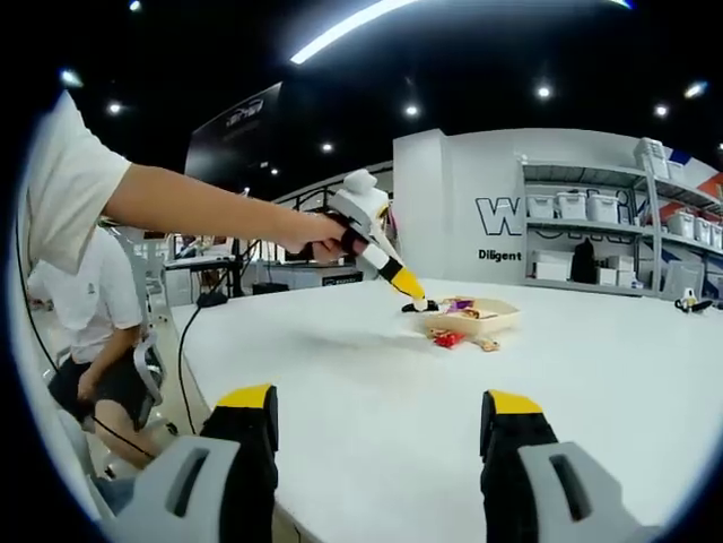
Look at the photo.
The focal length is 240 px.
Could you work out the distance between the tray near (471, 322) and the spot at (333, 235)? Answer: My estimate is 0.232m.
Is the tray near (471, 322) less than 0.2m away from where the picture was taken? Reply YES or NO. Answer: NO
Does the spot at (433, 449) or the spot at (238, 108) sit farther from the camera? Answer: That's the spot at (238, 108).
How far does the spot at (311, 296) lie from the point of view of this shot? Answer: About 0.707m.
